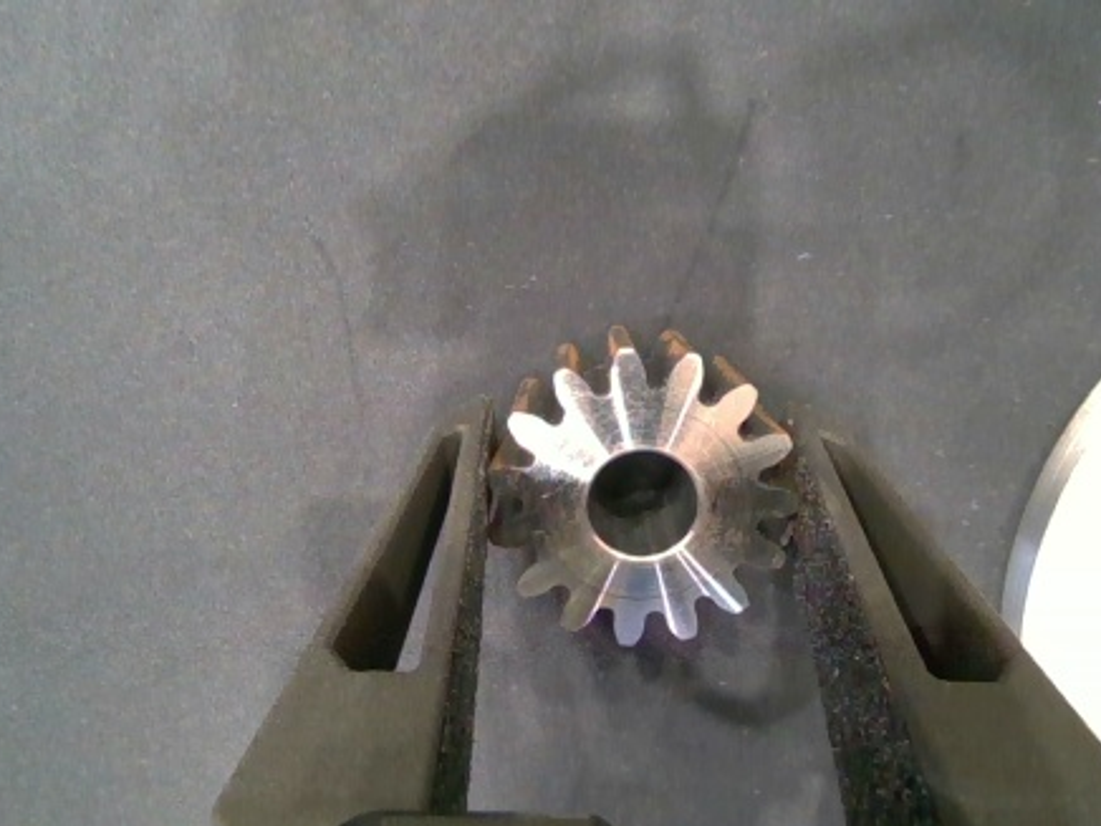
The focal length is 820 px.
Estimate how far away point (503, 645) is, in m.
0.15
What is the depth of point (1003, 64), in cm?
12.3
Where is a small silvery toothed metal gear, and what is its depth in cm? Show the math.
Location: (635, 501)
Edge pixels: (643, 359), (643, 632)
Size in pixels = 632 − 359 = 273 px
True size ≈ 4.2 cm
Distance from the camera = focal length × true size ÷ size in pixels = 820 × 4.2 ÷ 273 = 12.6 cm
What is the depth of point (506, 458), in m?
0.12
